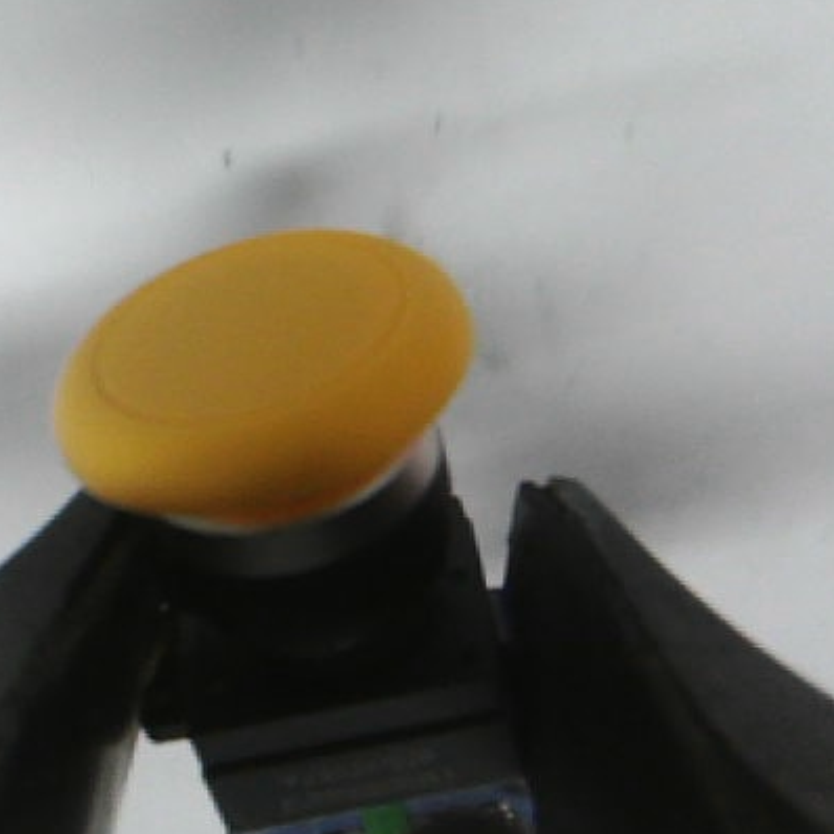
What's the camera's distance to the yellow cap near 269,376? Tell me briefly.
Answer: The camera sees the yellow cap near 269,376 at a depth of 4.0 inches.
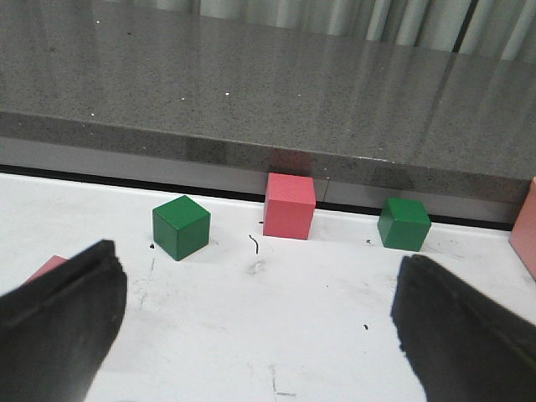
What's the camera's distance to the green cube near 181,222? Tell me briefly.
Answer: The camera sees the green cube near 181,222 at a depth of 18.2 inches.
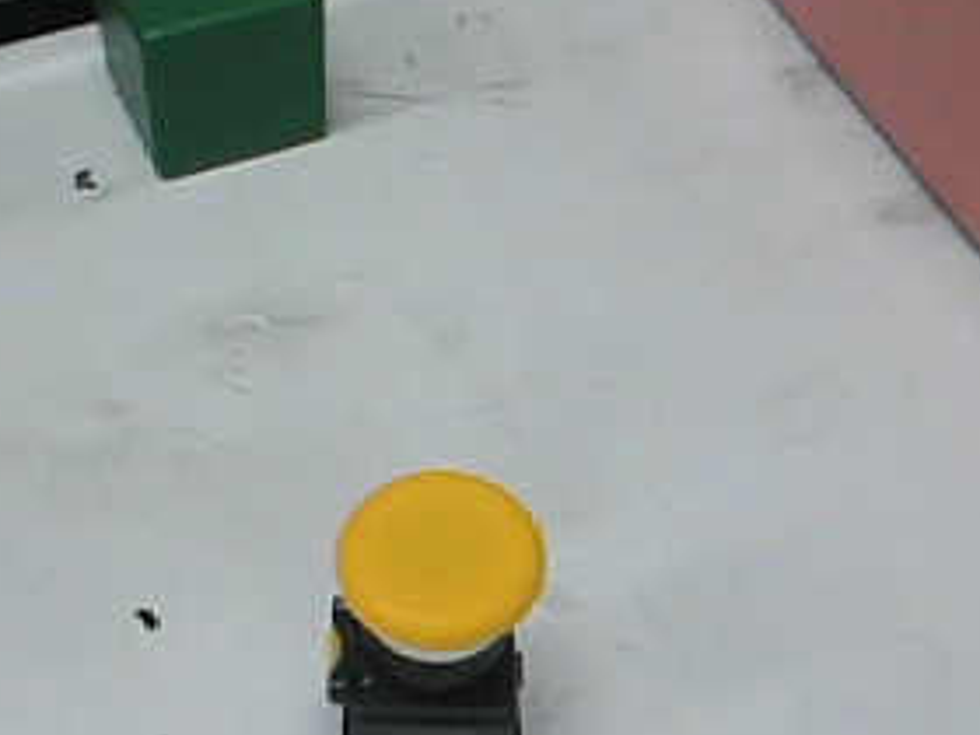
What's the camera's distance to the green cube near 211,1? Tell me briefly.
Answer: The camera sees the green cube near 211,1 at a depth of 16.9 inches.
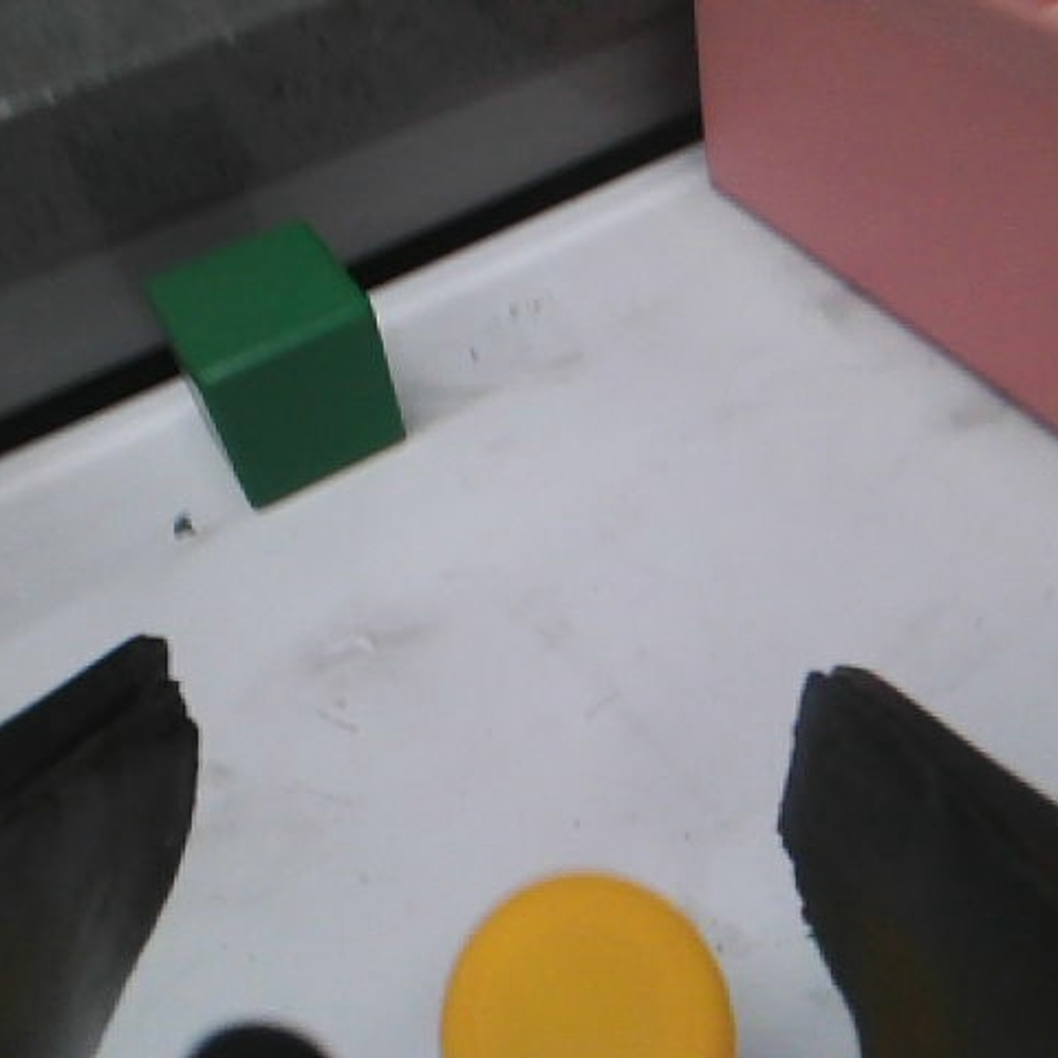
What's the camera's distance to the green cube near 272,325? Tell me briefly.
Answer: The camera sees the green cube near 272,325 at a depth of 10.9 inches.
